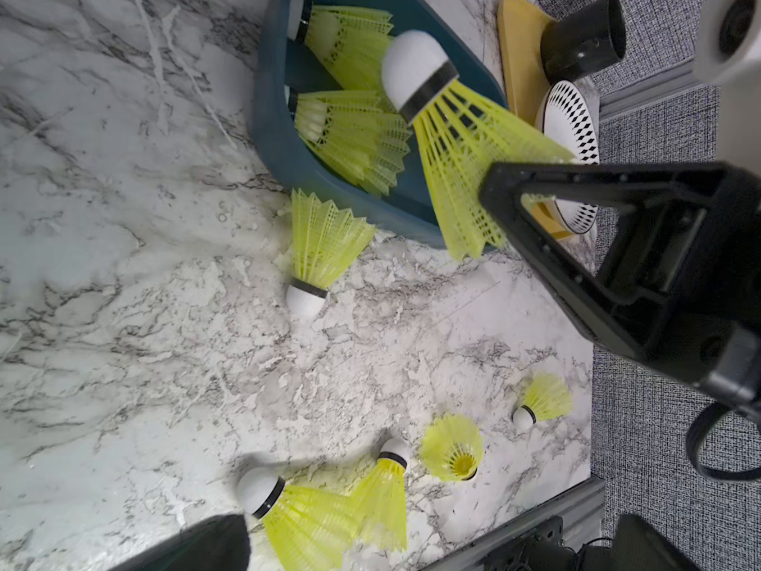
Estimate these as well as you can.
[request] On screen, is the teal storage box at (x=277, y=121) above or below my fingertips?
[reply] Above.
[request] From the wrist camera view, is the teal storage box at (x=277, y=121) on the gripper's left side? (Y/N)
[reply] Y.
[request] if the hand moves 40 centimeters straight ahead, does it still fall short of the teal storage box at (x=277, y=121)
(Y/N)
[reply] N.
